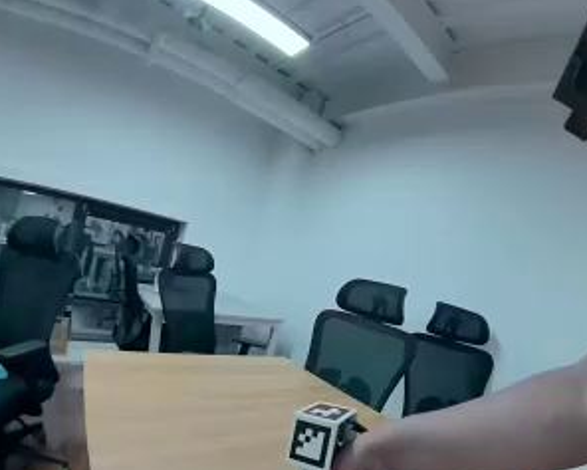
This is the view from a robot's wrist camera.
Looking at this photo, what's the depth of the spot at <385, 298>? I'd estimate 1.03 metres.
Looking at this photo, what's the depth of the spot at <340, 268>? I'd estimate 2.09 metres.
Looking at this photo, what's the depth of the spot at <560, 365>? I'd estimate 0.77 metres.
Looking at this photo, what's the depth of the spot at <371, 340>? I'd estimate 0.99 metres.
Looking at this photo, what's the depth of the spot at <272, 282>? I'd estimate 2.79 metres.
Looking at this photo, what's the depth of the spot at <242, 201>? I'd estimate 2.95 metres.
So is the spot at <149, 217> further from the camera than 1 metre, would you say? yes
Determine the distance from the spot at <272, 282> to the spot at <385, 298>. Somewhere around 1.85 metres.
